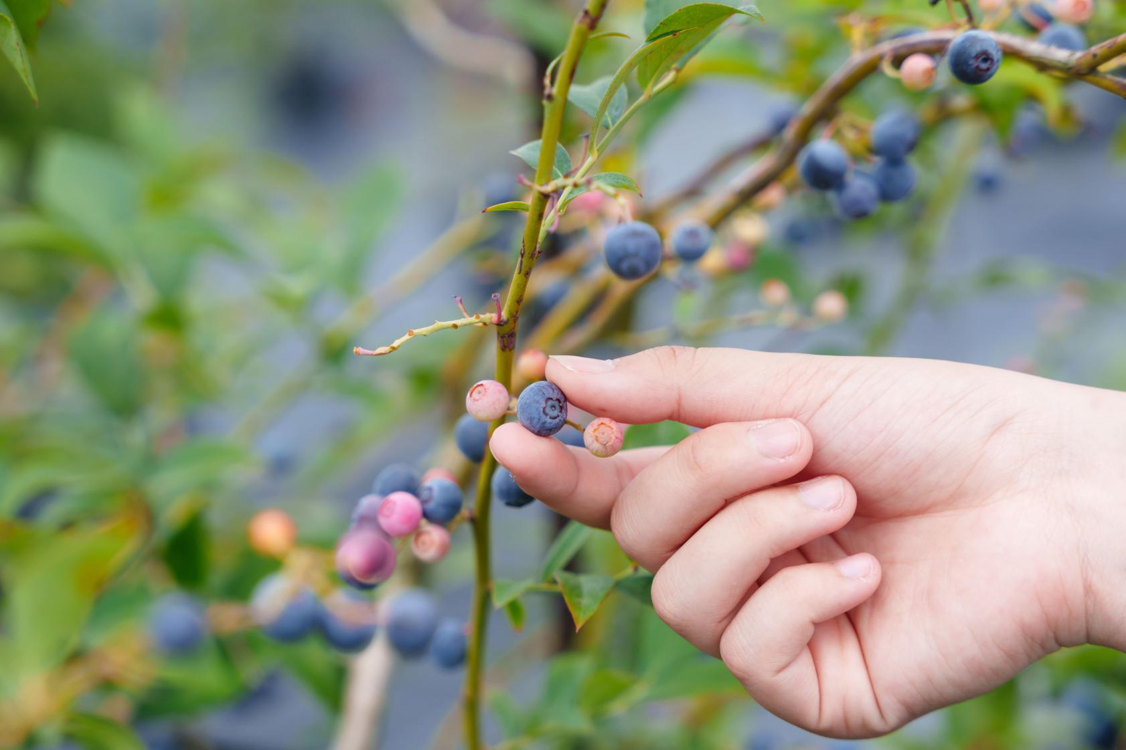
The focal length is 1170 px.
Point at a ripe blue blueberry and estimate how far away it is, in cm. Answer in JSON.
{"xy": [411, 621], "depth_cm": 26.1}
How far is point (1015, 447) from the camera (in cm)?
22.3
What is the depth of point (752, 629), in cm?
21.0
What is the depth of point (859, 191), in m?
0.252
